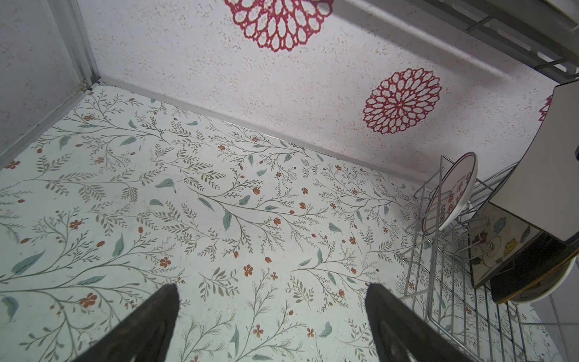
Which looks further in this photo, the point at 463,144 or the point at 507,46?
the point at 463,144

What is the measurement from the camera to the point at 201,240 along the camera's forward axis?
33.8 centimetres

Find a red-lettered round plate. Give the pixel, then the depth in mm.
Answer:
(451, 194), 469 mm

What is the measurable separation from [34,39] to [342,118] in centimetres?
65.9

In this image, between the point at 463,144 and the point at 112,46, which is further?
the point at 463,144

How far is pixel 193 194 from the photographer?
0.380 meters

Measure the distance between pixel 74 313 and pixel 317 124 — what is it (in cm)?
57.0

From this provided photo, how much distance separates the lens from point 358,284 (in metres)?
0.382

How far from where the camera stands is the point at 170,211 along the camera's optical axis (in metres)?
0.350

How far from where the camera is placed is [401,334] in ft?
0.250

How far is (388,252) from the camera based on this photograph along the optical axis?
0.448 m

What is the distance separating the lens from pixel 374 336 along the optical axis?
9.3cm

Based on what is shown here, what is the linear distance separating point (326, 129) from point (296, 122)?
91 millimetres

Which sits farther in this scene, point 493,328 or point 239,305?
point 493,328

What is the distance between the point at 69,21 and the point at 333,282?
700 millimetres

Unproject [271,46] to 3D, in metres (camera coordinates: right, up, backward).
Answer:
(-0.001, 0.265, -0.432)

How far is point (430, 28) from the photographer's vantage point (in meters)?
0.392

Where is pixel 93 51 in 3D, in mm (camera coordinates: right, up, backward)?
(-407, 274, -461)
